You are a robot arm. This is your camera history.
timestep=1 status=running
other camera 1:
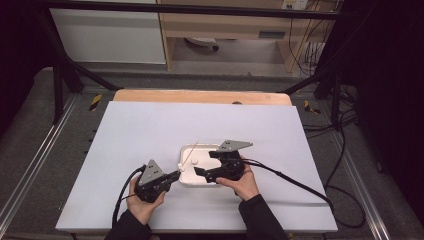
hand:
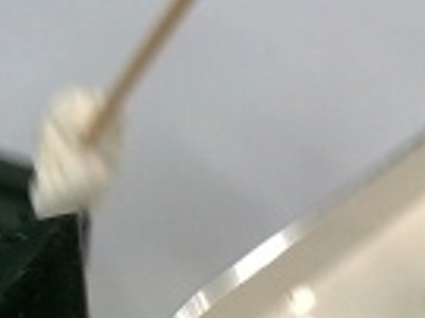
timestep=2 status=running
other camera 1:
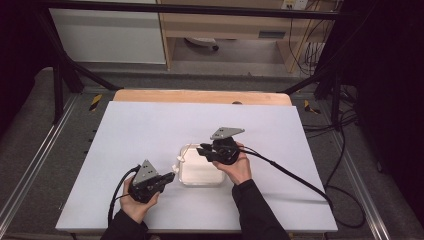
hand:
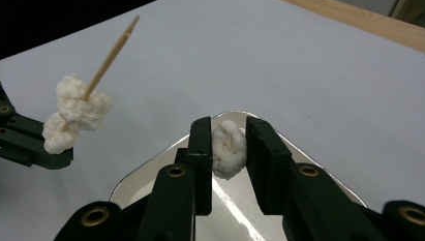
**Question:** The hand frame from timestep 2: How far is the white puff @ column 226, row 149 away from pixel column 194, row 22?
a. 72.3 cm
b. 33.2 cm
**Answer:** b. 33.2 cm

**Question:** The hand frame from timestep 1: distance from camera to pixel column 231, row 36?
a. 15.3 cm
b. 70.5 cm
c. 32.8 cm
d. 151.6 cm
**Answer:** c. 32.8 cm

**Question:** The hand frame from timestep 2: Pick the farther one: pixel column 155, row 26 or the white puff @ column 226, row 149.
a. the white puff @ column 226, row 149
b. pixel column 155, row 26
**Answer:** b. pixel column 155, row 26

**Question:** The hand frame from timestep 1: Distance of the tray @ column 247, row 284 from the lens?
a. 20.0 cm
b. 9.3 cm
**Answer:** a. 20.0 cm

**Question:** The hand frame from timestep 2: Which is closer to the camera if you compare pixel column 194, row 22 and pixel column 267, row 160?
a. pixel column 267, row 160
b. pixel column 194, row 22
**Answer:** a. pixel column 267, row 160

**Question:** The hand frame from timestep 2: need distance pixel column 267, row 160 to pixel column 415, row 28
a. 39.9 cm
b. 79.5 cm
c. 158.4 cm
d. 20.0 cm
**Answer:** a. 39.9 cm

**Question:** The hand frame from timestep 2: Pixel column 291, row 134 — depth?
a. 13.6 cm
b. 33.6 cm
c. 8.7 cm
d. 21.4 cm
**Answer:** d. 21.4 cm

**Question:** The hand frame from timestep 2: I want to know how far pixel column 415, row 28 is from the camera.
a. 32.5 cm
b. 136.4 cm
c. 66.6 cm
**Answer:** a. 32.5 cm

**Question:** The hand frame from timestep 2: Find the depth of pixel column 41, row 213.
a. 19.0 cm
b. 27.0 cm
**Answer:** a. 19.0 cm

